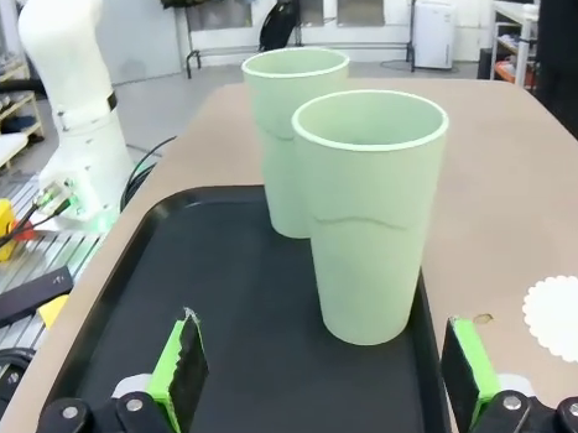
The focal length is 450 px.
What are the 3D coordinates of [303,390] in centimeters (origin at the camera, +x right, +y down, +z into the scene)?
(0.9, 11.3, 27.7)

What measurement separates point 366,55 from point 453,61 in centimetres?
82.5

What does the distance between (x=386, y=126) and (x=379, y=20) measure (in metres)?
3.866

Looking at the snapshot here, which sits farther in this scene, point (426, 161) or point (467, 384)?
point (426, 161)

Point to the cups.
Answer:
[292,132]

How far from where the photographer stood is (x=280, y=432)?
0.253 m

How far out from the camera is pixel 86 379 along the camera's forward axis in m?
0.292

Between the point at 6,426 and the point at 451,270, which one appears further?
the point at 451,270

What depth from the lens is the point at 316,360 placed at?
0.297 metres

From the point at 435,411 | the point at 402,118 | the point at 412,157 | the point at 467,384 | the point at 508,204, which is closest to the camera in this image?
the point at 467,384

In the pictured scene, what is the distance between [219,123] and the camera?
2.202 ft

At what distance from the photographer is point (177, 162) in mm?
571

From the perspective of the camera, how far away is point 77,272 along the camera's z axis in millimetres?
628

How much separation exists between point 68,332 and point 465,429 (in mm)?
329

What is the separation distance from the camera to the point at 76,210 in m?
0.713

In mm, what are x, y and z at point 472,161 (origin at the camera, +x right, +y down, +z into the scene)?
(225, -68, 520)

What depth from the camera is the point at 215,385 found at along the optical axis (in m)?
0.287

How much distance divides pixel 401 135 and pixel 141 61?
4148 mm
